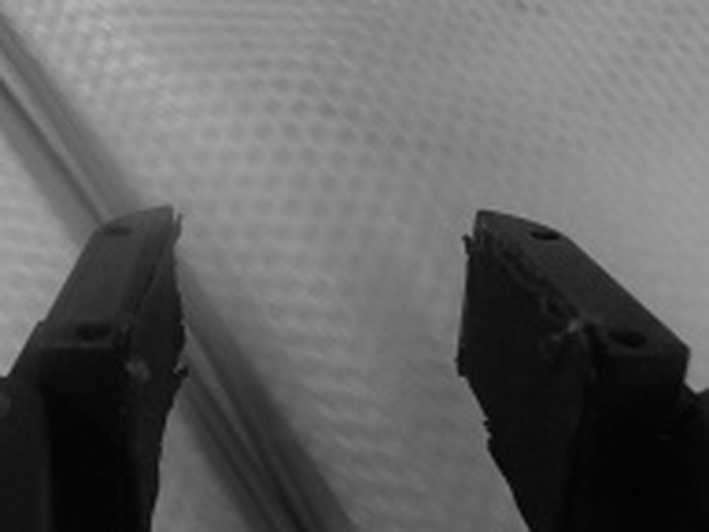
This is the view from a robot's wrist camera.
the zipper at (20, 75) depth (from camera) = 141 millimetres
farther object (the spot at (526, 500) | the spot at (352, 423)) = the spot at (352, 423)
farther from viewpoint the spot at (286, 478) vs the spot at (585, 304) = the spot at (286, 478)
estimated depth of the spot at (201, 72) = 140 millimetres
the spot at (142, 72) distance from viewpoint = 139 millimetres
